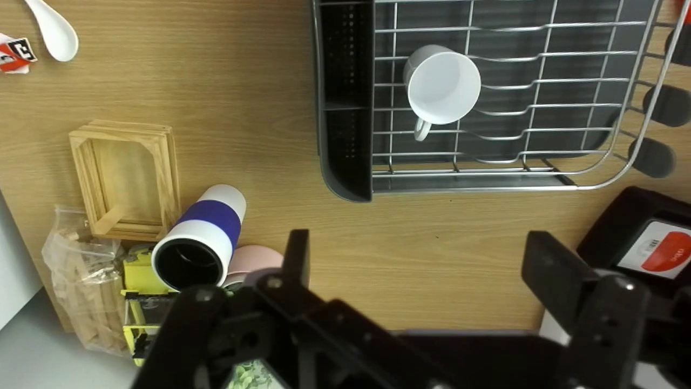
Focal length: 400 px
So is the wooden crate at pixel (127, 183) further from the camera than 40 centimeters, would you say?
Yes.
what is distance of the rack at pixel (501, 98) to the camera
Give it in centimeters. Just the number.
50.7
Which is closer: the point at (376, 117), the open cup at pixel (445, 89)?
open cup at pixel (445, 89)
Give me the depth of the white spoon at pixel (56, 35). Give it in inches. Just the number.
19.2
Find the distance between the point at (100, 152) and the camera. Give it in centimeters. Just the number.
57.5
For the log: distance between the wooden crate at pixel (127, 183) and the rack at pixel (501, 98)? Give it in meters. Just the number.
0.554
